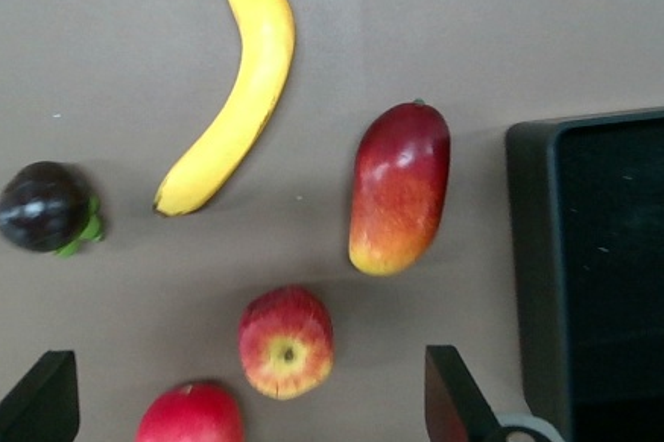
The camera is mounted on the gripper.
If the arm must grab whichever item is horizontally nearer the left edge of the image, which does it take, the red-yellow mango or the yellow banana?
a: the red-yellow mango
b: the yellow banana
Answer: b
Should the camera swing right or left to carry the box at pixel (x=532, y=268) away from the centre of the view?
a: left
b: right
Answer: a
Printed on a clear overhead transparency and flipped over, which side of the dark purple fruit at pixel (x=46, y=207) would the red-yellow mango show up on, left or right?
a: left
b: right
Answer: a
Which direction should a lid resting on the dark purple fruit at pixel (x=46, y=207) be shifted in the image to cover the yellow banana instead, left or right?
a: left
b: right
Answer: b
